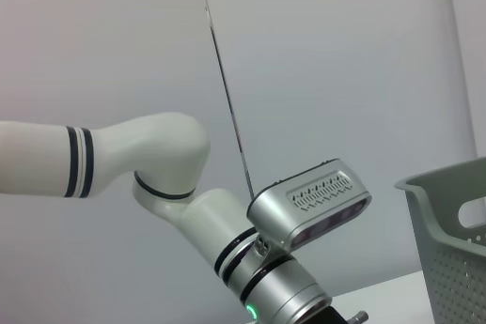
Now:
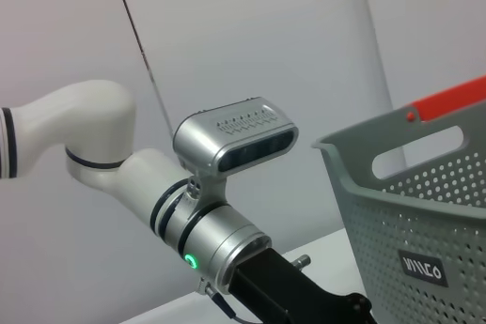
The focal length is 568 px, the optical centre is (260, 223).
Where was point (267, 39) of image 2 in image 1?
[350, 73]
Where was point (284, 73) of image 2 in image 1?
[364, 109]
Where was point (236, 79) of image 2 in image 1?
[314, 111]
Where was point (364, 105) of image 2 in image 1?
[445, 148]
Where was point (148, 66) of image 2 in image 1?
[227, 91]
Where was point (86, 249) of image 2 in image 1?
[147, 268]
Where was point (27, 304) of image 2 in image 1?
[84, 318]
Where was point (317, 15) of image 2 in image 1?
[404, 52]
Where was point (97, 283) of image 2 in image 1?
[153, 303]
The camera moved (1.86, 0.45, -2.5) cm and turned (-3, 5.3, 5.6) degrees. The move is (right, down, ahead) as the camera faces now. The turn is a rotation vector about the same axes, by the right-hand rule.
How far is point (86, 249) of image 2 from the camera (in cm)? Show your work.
Match in image 1: (147, 268)
Lens distortion: small
Without the rotation = (147, 268) rotated by (3, -5.3, -5.6) degrees = (95, 252)
Parallax in x = 95 − 86 = 9 px, too small to triangulate
Estimated depth ≈ 82.4 cm
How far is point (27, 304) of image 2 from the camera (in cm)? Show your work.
Match in image 1: (84, 318)
Lens distortion: small
Without the rotation = (84, 318) rotated by (3, -5.3, -5.6) degrees = (35, 310)
Parallax in x = 35 − 27 = 8 px, too small to triangulate
Estimated depth ≈ 80.8 cm
